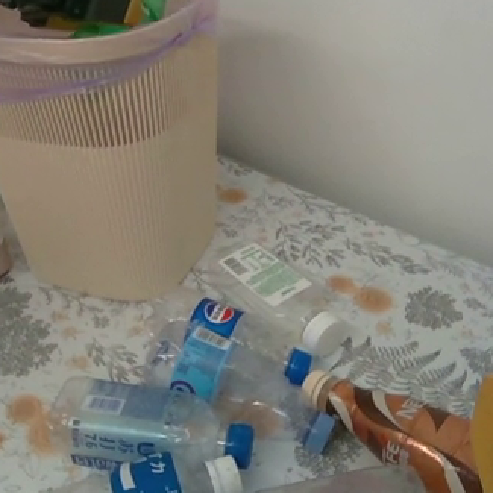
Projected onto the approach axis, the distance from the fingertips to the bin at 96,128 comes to 419 millimetres.
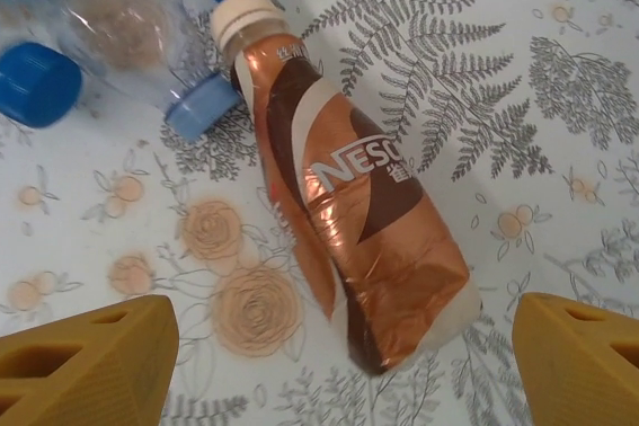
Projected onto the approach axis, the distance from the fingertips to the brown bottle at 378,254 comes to 53 millimetres.
